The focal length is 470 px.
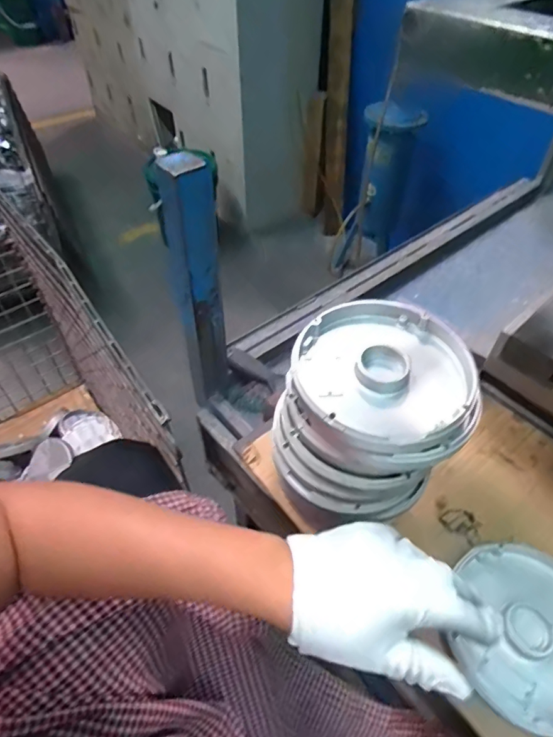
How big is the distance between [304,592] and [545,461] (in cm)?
35.2

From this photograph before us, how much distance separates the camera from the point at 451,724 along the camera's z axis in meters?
0.558

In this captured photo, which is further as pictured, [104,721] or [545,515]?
[545,515]

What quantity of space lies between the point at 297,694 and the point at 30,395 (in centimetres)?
105.7

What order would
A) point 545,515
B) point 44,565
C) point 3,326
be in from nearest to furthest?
point 44,565 → point 545,515 → point 3,326

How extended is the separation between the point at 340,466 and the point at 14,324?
1.085 meters

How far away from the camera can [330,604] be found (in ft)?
1.041

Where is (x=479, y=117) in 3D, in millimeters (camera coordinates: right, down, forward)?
(698, -865, 1561)

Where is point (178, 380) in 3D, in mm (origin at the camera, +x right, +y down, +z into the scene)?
(-296, 33, 1418)

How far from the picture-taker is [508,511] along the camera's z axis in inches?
19.97

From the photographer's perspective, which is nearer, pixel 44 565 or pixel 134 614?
pixel 44 565

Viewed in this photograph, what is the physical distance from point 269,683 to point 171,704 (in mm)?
209

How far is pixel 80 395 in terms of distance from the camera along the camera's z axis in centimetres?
140.4

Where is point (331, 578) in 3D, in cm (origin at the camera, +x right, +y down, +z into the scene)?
(3.8, 14.3, 32.9)

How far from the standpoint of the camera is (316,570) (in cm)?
33.5

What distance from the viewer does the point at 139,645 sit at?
0.440 m

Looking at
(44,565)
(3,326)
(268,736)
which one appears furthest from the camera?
(3,326)

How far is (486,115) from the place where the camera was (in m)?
1.557

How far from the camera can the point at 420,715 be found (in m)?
0.579

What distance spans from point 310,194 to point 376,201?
2.213ft

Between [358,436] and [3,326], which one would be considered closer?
[358,436]

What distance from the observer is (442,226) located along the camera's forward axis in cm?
104.5

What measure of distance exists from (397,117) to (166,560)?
5.110 ft
